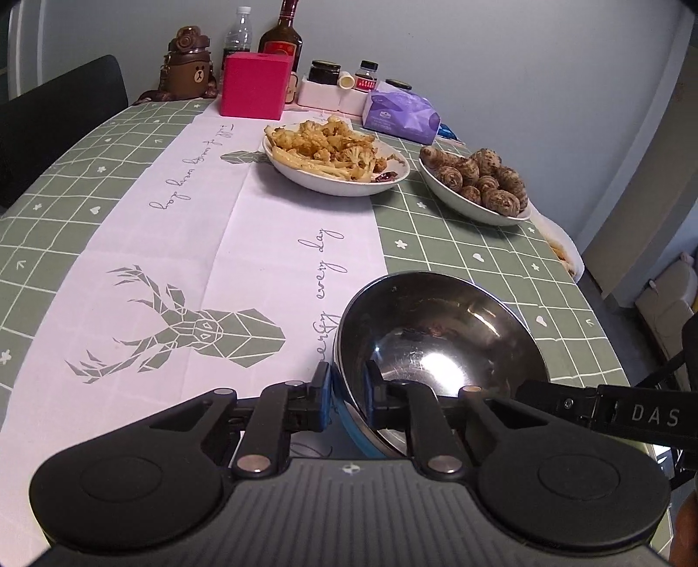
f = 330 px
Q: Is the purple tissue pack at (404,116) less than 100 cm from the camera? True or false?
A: True.
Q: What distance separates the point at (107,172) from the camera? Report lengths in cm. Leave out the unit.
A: 32
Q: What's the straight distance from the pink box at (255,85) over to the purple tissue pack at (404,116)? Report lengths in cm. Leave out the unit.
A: 29
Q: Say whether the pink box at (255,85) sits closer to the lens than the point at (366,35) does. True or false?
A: True.
